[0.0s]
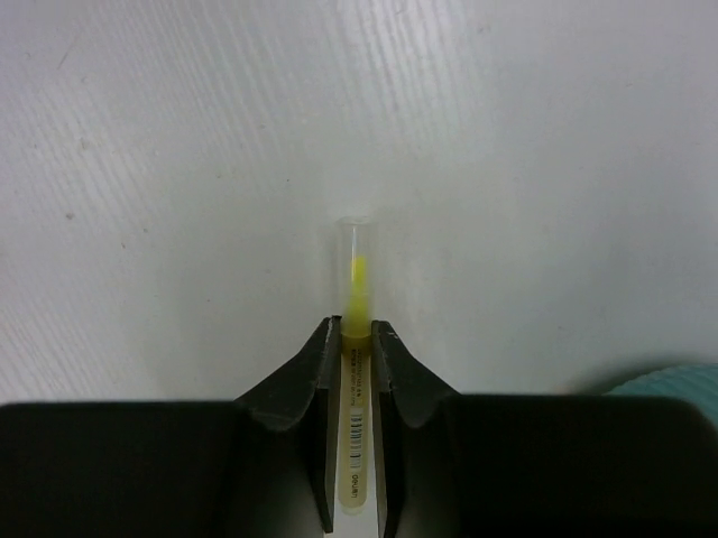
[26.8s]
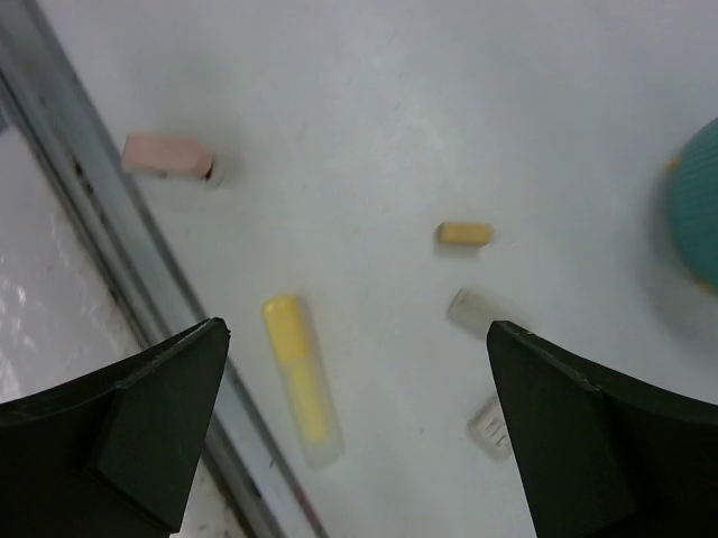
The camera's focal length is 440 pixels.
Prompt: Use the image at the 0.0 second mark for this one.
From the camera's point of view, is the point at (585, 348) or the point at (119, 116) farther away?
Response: The point at (585, 348).

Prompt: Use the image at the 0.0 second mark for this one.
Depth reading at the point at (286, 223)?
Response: 159 mm.

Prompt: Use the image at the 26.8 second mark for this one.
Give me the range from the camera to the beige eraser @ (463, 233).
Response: 297 mm.

